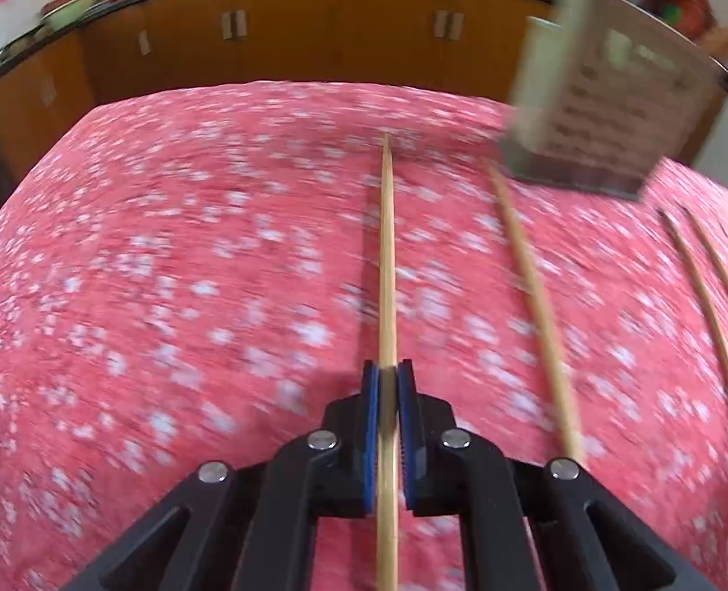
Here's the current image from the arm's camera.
farther from viewpoint point (x=132, y=409) vs point (x=443, y=224): point (x=443, y=224)
point (x=274, y=142) depth (from camera): 22 cm
camera proximity point (x=424, y=451) vs point (x=397, y=52): point (x=424, y=451)
distance between point (x=424, y=451) and point (x=397, y=52): 129 cm
line length point (x=384, y=14) to point (x=443, y=224): 115 cm
